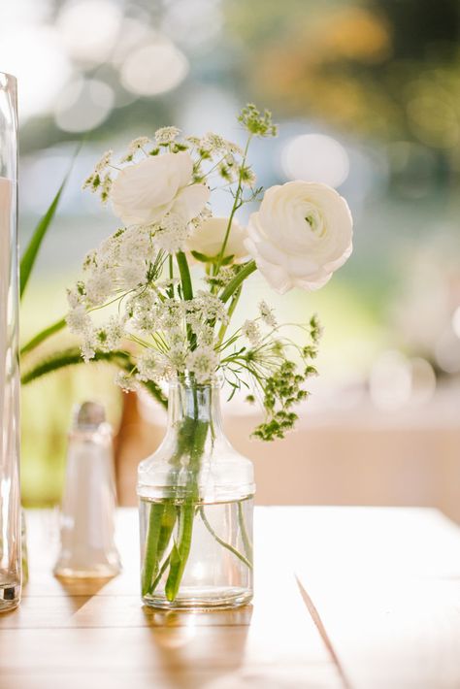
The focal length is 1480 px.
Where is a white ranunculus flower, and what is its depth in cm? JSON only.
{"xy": [300, 235], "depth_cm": 72.3}
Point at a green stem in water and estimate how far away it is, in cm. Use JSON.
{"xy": [188, 504], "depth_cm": 73.9}
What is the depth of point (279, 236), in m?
0.72
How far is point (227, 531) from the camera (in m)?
0.74
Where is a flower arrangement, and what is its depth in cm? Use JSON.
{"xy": [201, 334], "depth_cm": 73.5}
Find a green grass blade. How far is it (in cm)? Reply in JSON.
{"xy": [41, 232], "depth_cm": 84.5}
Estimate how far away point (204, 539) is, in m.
0.74
